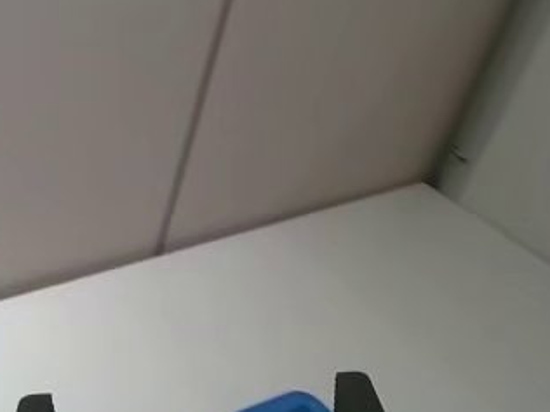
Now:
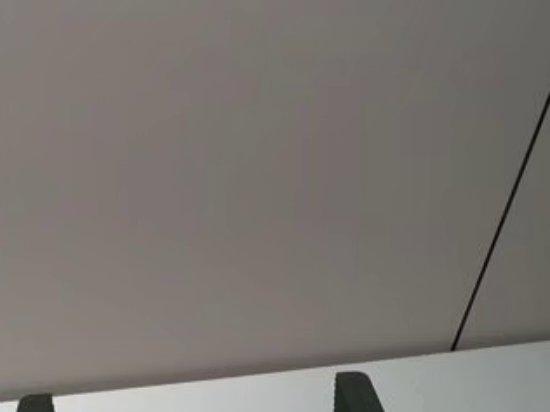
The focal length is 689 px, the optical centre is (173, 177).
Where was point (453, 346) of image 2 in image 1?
[160, 252]
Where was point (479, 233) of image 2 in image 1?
[176, 137]
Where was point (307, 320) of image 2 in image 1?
[2, 249]
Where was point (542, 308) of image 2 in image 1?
[239, 203]
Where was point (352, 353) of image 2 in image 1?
[57, 275]
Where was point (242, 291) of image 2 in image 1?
out of view
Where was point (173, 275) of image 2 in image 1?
out of view
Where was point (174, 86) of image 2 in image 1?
out of view
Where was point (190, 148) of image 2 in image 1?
out of view
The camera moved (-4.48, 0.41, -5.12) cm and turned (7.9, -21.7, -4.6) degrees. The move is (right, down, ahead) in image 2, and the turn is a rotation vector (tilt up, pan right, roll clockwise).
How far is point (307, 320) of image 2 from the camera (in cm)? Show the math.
Match in image 1: (2, 249)
Lens distortion: small
Corrected for the turn = (2, 249) rotated by (-7.9, 21.7, 4.6) degrees = (257, 342)
Shift in x = 257 - 307 = -50 px
Pixels from centre = 257 - 173 = 84 px
Depth = (focal length * move right - pixels from centre * move ahead) / shift = (689 * (-4.48) - 84 * (-5.12)) / (-50) = (-3086.72 - (-430.08)) / (-50) = -2656.64 / (-50) = 53.1 cm
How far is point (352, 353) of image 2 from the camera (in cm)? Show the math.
Match in image 1: (57, 275)
Lens distortion: small
Corrected for the turn = (57, 275) rotated by (-7.9, 21.7, 4.6) degrees = (310, 377)
Shift in x = 310 - 352 = -42 px
Pixels from centre = 310 - 173 = 137 px
Depth = (focal length * move right - pixels from centre * move ahead) / shift = (689 * (-4.48) - 137 * (-5.12)) / (-42) = (-3086.72 - (-701.44)) / (-42) = -2385.28 / (-42) = 56.8 cm
